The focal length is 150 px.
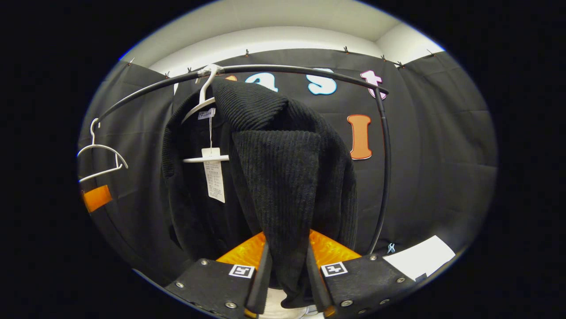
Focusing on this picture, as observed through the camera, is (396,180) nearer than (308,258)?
No

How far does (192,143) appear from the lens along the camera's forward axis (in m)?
0.211

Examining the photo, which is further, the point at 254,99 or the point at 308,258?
the point at 254,99

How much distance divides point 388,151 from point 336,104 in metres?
0.619

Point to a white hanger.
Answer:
(200, 105)

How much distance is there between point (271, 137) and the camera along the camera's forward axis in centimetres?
9.1

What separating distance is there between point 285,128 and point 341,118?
31.87 inches

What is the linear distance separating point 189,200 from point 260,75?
986mm

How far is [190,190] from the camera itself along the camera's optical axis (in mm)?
213

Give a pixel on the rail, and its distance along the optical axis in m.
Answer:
[287,69], 0.219 m

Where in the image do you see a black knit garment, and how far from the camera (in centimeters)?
(283, 177), 9.2 centimeters

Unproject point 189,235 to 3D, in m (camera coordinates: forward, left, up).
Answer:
(0.191, 0.184, -0.161)

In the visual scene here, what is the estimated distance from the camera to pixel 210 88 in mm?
182

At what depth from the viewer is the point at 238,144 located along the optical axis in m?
0.102

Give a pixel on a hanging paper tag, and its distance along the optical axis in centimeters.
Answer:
(214, 175), 19.8 centimeters

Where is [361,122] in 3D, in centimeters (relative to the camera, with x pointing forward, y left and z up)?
(78.2, -50.7, 30.2)

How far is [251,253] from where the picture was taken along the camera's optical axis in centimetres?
8.4

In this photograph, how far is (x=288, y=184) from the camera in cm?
9.2

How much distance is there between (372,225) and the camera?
2.774 ft

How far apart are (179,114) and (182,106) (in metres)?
0.016

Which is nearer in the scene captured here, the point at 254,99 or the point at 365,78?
the point at 254,99
